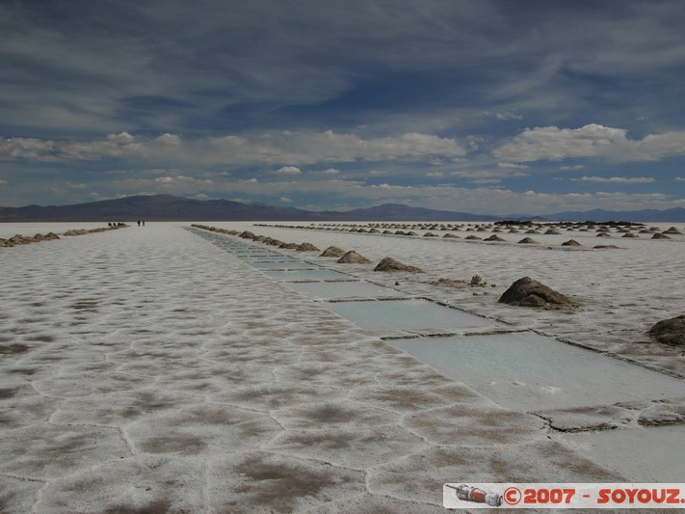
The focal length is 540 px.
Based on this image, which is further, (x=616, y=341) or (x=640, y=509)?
(x=616, y=341)

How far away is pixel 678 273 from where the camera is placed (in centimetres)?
1048

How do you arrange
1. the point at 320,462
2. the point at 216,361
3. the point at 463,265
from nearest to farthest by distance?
the point at 320,462
the point at 216,361
the point at 463,265

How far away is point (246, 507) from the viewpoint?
2030mm

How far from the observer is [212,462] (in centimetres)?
240

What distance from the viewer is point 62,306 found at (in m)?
6.80

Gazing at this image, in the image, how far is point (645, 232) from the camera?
3767 cm

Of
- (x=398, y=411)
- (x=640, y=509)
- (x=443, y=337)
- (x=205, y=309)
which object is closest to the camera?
(x=640, y=509)

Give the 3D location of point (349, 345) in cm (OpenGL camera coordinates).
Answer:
(6, -76, -463)

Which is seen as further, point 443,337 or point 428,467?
point 443,337

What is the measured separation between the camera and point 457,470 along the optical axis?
2304 millimetres

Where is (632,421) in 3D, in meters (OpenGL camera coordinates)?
(1.50, -0.86, -2.79)

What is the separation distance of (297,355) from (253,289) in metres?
4.14

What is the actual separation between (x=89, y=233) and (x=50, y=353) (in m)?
40.2

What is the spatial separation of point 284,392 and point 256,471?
107cm

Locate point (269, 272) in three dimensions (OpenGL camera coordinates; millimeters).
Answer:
(-1514, -321, -11280)

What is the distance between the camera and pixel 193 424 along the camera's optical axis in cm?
285

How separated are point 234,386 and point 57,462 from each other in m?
1.25

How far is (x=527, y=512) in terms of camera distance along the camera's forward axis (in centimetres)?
201

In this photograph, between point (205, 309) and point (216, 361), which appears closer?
point (216, 361)

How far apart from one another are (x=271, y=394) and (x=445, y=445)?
1214 millimetres

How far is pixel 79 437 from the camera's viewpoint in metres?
2.70

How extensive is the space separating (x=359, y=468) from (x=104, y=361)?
8.67 feet
